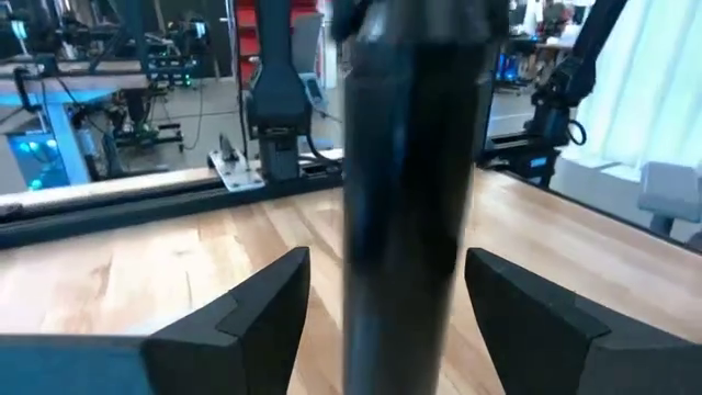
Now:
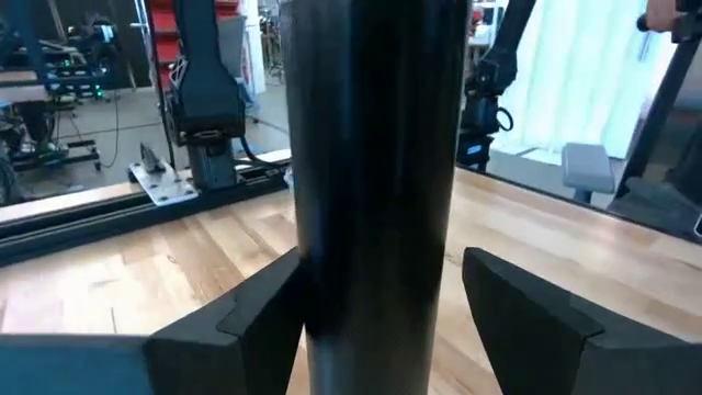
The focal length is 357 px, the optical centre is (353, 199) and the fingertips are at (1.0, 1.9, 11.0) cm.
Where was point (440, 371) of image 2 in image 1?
[460, 370]
